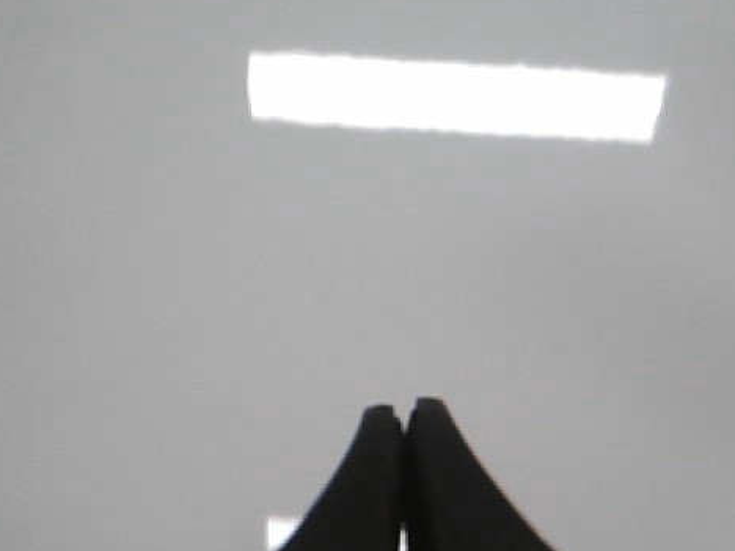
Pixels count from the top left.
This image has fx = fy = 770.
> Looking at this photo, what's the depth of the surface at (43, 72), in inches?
13.4 in.
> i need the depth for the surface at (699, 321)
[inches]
12.3 in.
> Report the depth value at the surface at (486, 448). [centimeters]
29.6 cm.
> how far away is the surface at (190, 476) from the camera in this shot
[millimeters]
290 mm.
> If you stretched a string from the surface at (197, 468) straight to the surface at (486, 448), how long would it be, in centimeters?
10.8 cm.
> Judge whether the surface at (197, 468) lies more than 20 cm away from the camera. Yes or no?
Yes.
